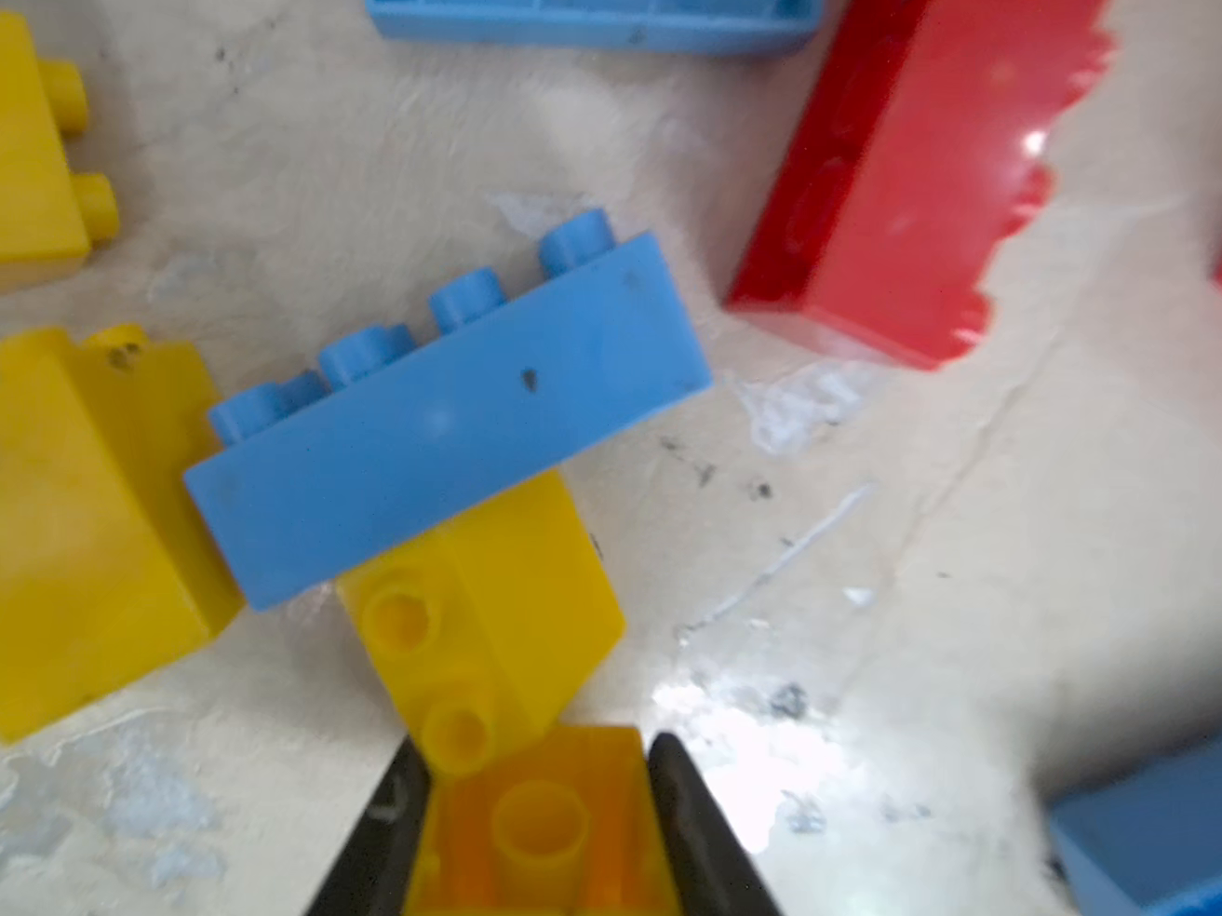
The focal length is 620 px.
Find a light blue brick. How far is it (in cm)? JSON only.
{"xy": [365, 458], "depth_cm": 7.4}
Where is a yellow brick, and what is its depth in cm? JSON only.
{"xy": [24, 505], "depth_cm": 7.6}
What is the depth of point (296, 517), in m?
0.075
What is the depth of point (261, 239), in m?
0.101
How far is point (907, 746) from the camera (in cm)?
11.4
